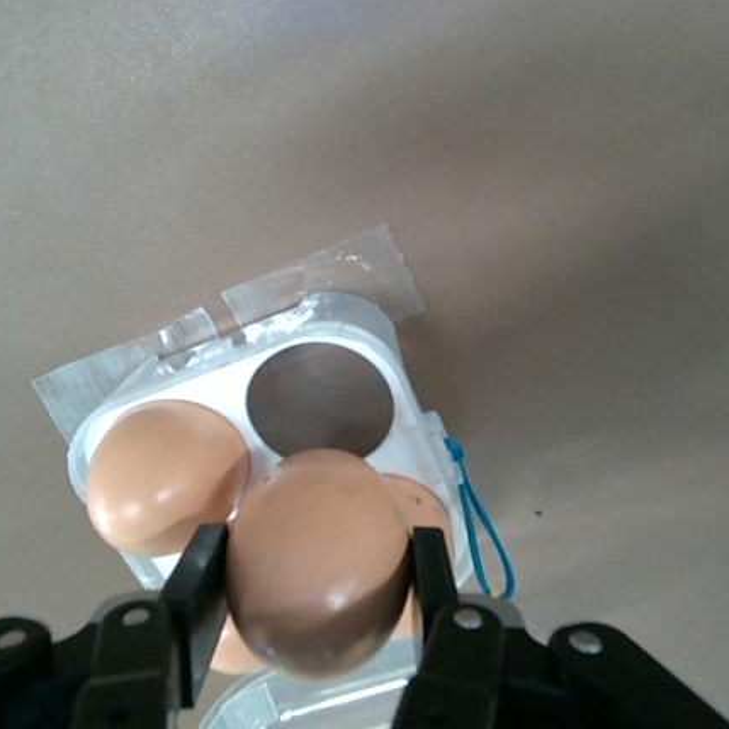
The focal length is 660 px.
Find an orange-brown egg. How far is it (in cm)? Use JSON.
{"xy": [167, 473], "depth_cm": 16.7}
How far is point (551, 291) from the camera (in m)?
0.20
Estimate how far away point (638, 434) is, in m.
0.22
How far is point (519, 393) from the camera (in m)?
0.22
